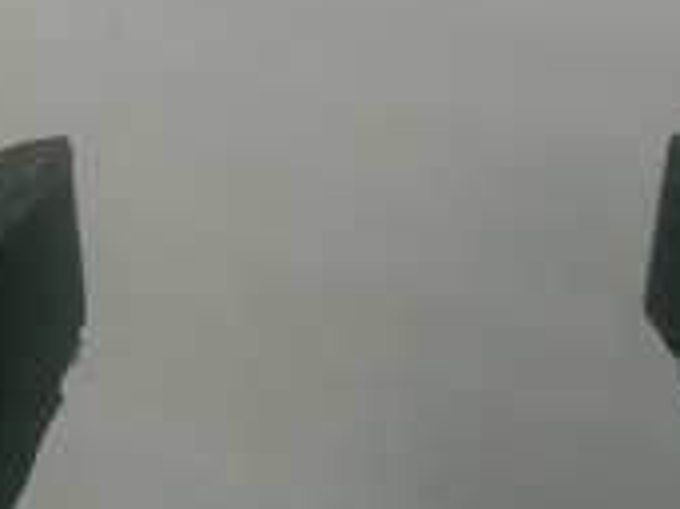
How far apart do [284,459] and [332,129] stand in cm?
6.6

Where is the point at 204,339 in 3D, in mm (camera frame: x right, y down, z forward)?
(-24, 15, 155)

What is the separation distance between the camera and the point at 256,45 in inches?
7.25

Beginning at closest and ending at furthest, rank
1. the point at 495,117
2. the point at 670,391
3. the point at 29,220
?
the point at 29,220, the point at 670,391, the point at 495,117

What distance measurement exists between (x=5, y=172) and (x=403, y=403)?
81 mm

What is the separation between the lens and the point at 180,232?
16.5cm

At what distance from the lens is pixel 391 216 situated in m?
0.163

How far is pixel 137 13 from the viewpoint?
191 mm

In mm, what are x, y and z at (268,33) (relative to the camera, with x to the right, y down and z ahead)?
(-16, -48, 186)

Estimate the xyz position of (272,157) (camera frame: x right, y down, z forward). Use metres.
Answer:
(-0.014, -0.020, 0.171)

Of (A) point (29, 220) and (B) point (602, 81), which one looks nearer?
(A) point (29, 220)

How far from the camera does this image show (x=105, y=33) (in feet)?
0.622

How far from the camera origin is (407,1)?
0.186 m

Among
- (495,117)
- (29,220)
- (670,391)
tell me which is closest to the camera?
(29,220)

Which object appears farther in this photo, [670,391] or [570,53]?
[570,53]

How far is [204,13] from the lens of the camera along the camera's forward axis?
0.190 metres

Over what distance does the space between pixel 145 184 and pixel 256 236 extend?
0.026 m

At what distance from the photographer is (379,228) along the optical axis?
16.2 cm

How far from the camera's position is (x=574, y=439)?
0.142 metres

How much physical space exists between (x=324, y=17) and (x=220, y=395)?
0.281ft

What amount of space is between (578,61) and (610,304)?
2.10 inches

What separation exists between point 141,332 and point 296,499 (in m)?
0.041

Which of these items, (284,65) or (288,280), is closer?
(288,280)
